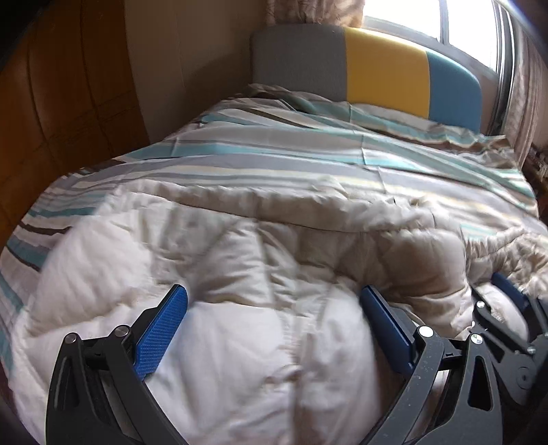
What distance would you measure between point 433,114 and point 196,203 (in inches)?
38.89

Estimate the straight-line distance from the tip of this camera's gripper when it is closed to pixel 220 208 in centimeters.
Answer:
6.4

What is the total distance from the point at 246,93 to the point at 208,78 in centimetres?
53.8

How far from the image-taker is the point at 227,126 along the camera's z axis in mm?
471

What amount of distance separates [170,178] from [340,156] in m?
0.32

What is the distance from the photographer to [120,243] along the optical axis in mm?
120

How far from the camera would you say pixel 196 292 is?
0.12m

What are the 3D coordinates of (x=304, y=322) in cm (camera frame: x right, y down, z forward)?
(1.4, 4.5, 9.9)

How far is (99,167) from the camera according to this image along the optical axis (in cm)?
40.2

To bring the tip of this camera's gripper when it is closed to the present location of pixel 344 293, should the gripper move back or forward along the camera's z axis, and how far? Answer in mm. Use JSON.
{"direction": "back", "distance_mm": 21}

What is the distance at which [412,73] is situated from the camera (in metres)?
0.55

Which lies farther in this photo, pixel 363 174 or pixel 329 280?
pixel 363 174

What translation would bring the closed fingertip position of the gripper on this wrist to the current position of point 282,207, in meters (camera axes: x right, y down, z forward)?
(0.004, -0.049, 0.000)

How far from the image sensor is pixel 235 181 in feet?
0.90

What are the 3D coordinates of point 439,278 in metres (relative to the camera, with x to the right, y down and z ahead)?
(0.091, 0.027, 0.091)

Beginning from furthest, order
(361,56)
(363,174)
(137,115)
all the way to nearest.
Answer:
(137,115)
(361,56)
(363,174)

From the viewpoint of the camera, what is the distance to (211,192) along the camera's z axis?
14.7 cm

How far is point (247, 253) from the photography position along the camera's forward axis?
12.1cm

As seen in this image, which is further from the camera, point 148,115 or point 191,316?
point 148,115

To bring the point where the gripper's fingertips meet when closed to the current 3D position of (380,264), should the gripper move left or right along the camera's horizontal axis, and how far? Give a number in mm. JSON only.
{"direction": "right", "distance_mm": 61}

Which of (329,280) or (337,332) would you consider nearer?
(337,332)

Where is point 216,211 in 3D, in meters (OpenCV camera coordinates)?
(-0.040, -0.013, 0.144)

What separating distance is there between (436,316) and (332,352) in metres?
0.06

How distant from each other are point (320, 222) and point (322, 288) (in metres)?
0.04

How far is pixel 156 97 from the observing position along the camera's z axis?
1.09 meters

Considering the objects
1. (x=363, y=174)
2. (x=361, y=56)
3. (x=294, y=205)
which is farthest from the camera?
(x=361, y=56)

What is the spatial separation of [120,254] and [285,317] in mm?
113
